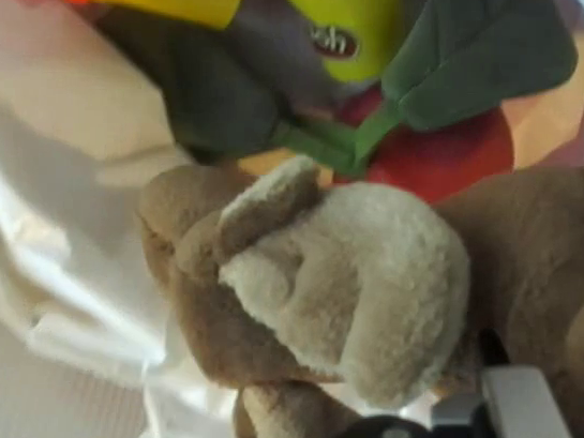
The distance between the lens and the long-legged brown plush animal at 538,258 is 14.4 cm.
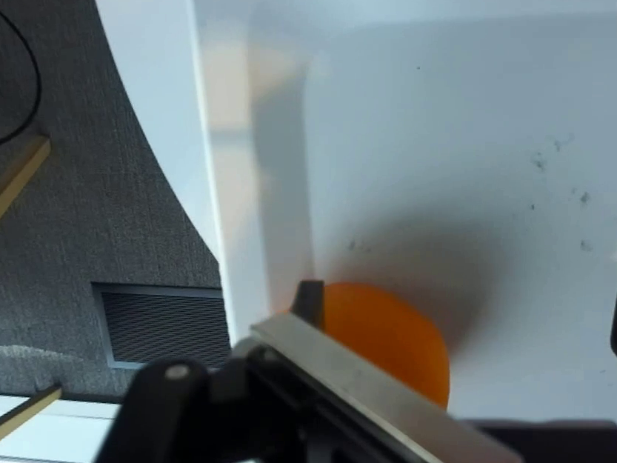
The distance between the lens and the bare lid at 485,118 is 19.8 cm.
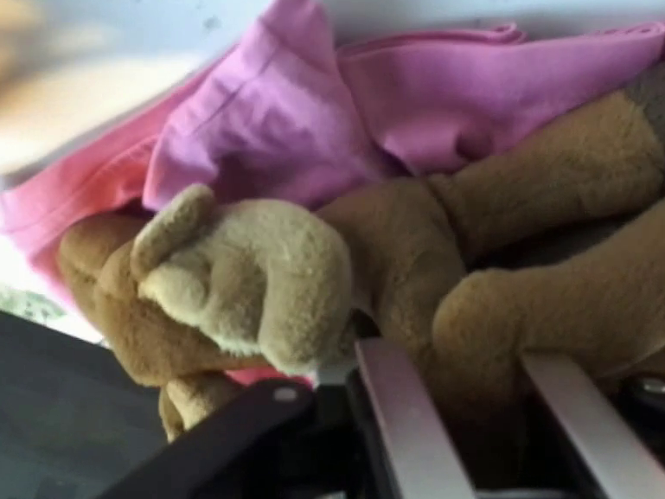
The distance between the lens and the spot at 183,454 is 9.6 cm.
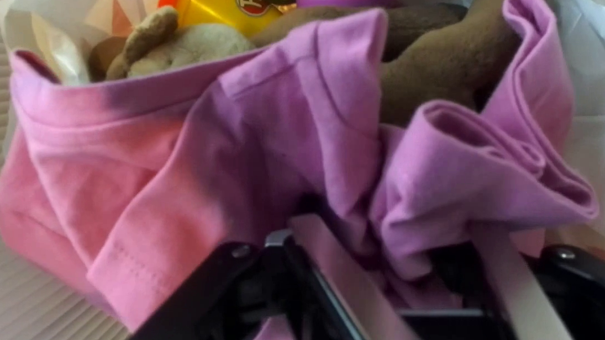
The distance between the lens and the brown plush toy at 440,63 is 13.9 cm.
